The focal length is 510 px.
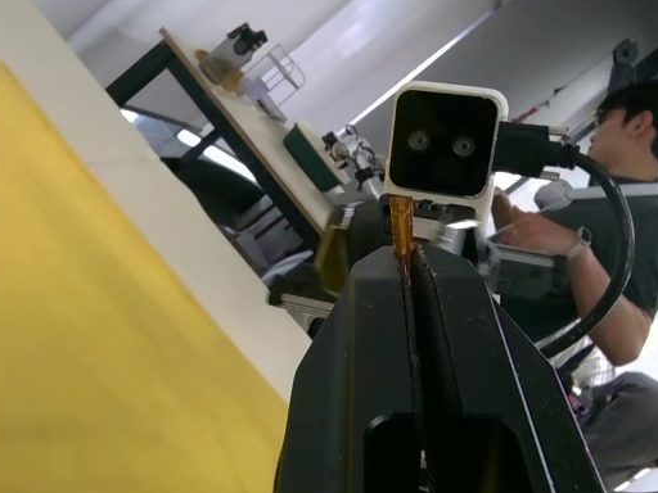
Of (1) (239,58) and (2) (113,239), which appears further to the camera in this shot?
(1) (239,58)

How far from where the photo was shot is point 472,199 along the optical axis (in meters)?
0.20

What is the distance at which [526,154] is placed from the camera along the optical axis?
20.0 cm

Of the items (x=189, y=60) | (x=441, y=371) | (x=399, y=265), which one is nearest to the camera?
(x=441, y=371)

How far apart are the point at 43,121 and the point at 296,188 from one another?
0.82m

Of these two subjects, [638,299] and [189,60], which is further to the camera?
[189,60]

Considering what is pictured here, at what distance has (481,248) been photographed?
20.9 cm

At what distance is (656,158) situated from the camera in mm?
952

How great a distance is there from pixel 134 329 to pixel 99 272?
0.06 metres

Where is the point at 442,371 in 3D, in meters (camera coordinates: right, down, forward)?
(0.014, 0.016, 0.063)

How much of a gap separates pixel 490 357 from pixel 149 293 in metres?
0.41

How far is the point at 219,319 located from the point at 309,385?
0.49 metres

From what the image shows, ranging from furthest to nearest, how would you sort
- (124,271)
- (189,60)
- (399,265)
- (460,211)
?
(189,60), (124,271), (460,211), (399,265)

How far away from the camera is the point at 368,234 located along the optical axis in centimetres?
19.7

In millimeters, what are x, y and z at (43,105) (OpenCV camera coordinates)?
(-305, -150, 543)

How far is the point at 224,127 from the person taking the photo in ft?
3.94

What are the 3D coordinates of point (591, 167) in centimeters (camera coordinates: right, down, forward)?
(10.5, -3.2, 19.5)

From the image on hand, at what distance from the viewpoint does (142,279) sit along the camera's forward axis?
17.40 inches

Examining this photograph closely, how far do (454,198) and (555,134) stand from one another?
4.8cm

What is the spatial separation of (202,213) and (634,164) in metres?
0.83

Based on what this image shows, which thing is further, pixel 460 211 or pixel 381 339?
pixel 460 211

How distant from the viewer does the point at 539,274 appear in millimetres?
248

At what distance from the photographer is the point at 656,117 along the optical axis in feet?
3.09
